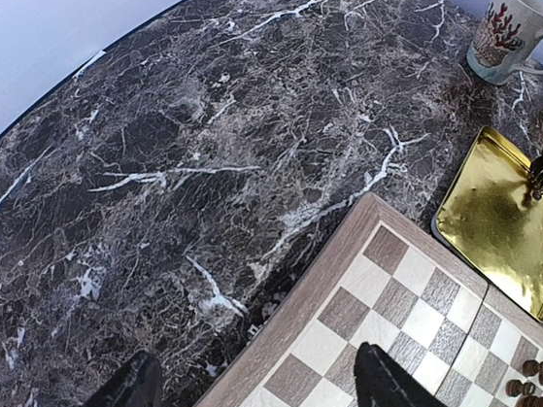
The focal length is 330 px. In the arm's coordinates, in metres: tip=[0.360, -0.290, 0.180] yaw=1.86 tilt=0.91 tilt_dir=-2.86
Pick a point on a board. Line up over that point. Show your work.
Board: at (383, 286)
Spot straight below the gripper: (255, 360)
Error right in the picture ≈ 0.097 m
Error up in the picture ≈ 0.050 m
Picture right, in the arm's axes = (cos(yaw), sin(yaw)) = (cos(1.86), sin(1.86)) = (-0.285, 0.958)
Picture up, in the arm's axes = (-sin(yaw), cos(yaw)) = (-0.958, -0.285)
Move = error right * picture right + error up * picture up = 0.097 * (-0.285, 0.958) + 0.050 * (-0.958, -0.285) = (-0.076, 0.079) m
Goal = tip + move = (0.360, -0.290) + (-0.076, 0.079) = (0.284, -0.211) m
Distance to move = sqrt((-0.076)^2 + 0.079^2) = 0.110 m
Lined up before the move (within 0.02 m)? 0.110 >= 0.02, so no
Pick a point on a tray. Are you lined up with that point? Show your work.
Tray: at (510, 236)
Spot straight below the gripper: (255, 360)
Error right in the picture ≈ 0.270 m
Error up in the picture ≈ 0.090 m
Picture right, in the arm's axes = (cos(yaw), sin(yaw)) = (cos(1.86), sin(1.86)) = (-0.285, 0.958)
Picture up, in the arm's axes = (-sin(yaw), cos(yaw)) = (-0.958, -0.285)
Move = error right * picture right + error up * picture up = 0.270 * (-0.285, 0.958) + 0.090 * (-0.958, -0.285) = (-0.163, 0.233) m
Goal = tip + move = (0.360, -0.290) + (-0.163, 0.233) = (0.197, -0.057) m
Distance to move = sqrt((-0.163)^2 + 0.233^2) = 0.284 m
Lined up (within 0.02 m)? 0.284 >= 0.02, so no
